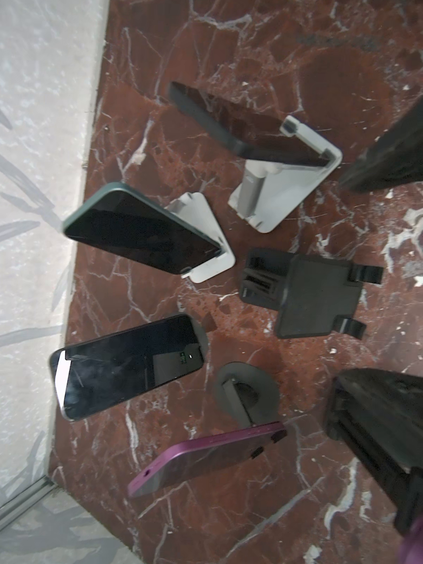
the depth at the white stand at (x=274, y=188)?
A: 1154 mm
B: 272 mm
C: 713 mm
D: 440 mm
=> B
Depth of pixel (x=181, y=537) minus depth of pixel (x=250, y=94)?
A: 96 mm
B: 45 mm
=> A
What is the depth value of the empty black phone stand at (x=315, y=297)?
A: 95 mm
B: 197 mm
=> B
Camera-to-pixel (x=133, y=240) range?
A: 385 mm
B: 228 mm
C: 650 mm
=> B
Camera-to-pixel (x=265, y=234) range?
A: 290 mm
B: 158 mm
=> A
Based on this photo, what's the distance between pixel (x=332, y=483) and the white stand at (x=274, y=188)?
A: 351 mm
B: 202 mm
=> A
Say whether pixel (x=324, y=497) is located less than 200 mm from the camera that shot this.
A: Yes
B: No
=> B
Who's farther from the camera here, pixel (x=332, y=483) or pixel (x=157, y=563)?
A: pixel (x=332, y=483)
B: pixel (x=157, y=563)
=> B
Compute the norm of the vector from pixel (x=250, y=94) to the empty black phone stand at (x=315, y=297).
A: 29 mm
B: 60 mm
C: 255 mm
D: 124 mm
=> C
